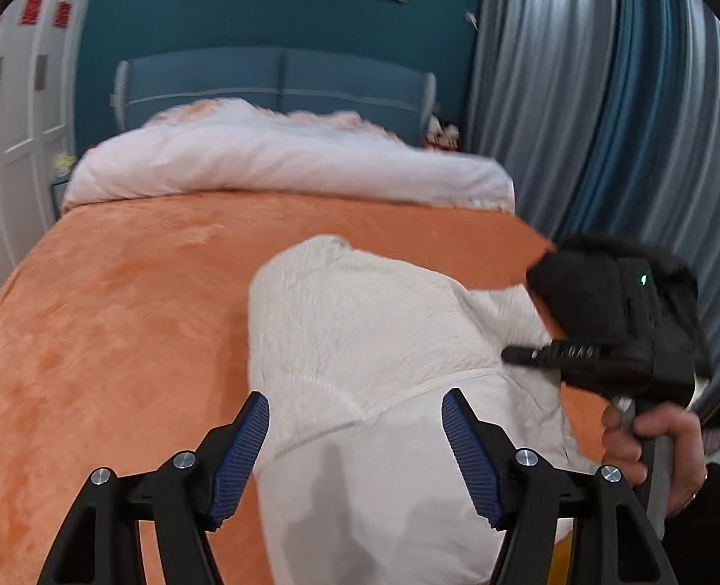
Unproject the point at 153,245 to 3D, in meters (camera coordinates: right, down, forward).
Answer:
(-0.450, -0.112, 0.575)

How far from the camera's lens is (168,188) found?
80.7 cm

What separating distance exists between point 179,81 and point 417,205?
1.459m

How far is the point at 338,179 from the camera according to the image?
906 millimetres

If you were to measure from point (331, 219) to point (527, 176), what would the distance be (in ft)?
4.481

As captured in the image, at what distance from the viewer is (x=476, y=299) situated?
0.292 m

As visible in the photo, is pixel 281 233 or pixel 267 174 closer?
pixel 281 233

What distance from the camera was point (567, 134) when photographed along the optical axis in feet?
4.002

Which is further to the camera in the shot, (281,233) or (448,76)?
(448,76)

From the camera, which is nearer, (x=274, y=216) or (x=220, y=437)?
(x=220, y=437)

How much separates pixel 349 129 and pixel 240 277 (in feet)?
3.837

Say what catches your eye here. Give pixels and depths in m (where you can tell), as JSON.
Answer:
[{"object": "blue headboard", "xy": [279, 86], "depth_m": 1.448}, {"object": "white duvet", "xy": [284, 154], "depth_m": 0.856}, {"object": "large white crinkled garment", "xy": [365, 362]}, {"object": "orange bedspread", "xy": [117, 321], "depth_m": 0.382}]

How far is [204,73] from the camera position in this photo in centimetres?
124.1

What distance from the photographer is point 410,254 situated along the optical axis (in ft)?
2.283

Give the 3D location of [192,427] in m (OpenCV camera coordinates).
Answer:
(-0.184, 0.144, 0.284)

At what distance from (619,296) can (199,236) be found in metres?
0.877

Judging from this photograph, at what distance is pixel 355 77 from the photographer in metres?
1.539

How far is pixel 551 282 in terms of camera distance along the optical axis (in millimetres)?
582
